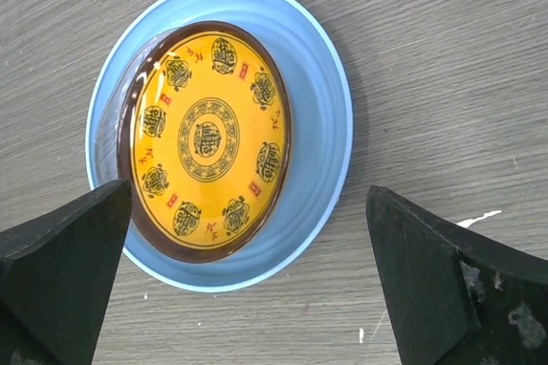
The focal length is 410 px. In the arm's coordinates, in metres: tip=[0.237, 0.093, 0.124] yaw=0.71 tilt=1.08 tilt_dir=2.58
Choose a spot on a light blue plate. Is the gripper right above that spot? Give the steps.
Light blue plate: pixel (238, 2)
Going straight down, the gripper lands at: (323, 196)
Gap right in the image: about -0.053 m
Gap up in the image: about 0.122 m
Image right, in the arm's axes = (cos(yaw), sin(yaw)) = (cos(0.71), sin(0.71)) = (0.758, 0.652)
Image up, in the arm's axes = (-sin(yaw), cos(yaw)) = (-0.652, 0.758)
Move = gap right * image right + gap up * image up = -0.053 * (0.758, 0.652) + 0.122 * (-0.652, 0.758) = (-0.120, 0.058) m
Goal = tip + move = (0.237, 0.093) + (-0.120, 0.058) = (0.117, 0.151) m
Length of the move = sqrt((-0.120)^2 + 0.058^2) = 0.133 m
Lined up (within 0.02 m)? 0.133 >= 0.02, so no
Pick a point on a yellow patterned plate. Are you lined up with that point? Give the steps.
Yellow patterned plate: pixel (205, 127)
Going straight down, the gripper lands at: (323, 196)
Gap right in the image: about -0.081 m
Gap up in the image: about 0.045 m
Image right, in the arm's axes = (cos(yaw), sin(yaw)) = (cos(0.71), sin(0.71)) = (0.758, 0.652)
Image up, in the arm's axes = (-sin(yaw), cos(yaw)) = (-0.652, 0.758)
Move = gap right * image right + gap up * image up = -0.081 * (0.758, 0.652) + 0.045 * (-0.652, 0.758) = (-0.091, -0.019) m
Goal = tip + move = (0.237, 0.093) + (-0.091, -0.019) = (0.146, 0.074) m
Length of the move = sqrt((-0.091)^2 + (-0.019)^2) = 0.093 m
Lined up (within 0.02 m)? 0.093 >= 0.02, so no
